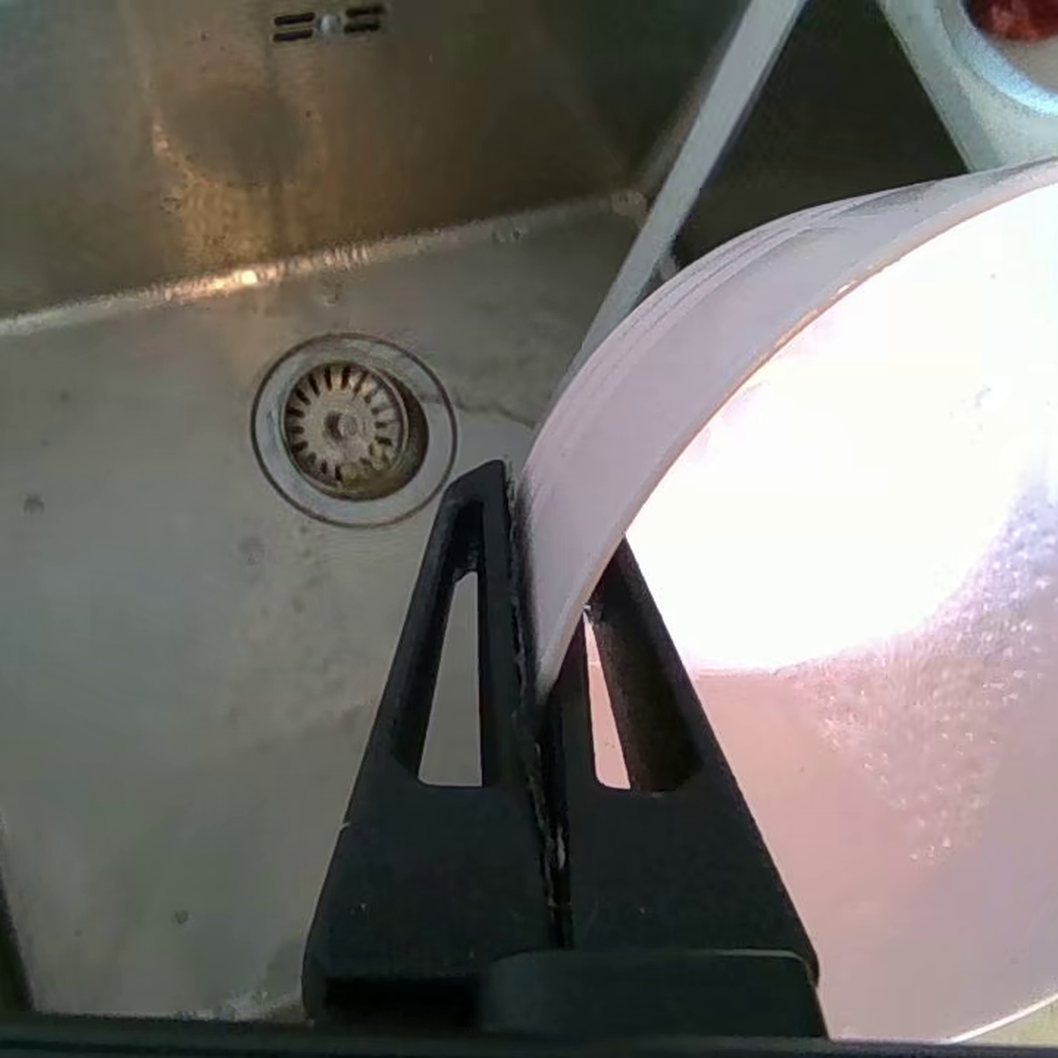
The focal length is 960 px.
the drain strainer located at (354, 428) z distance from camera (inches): 21.3
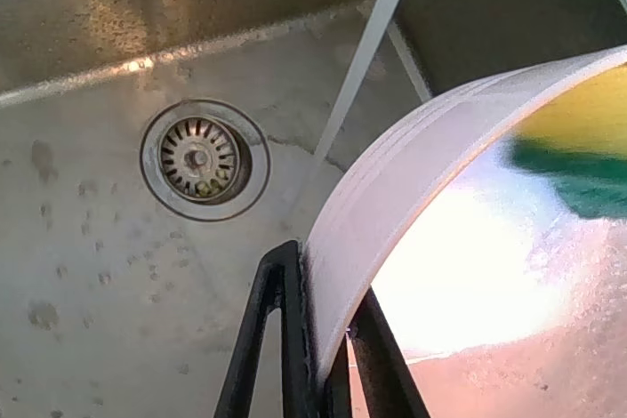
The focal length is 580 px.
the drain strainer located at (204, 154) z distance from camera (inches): 20.4
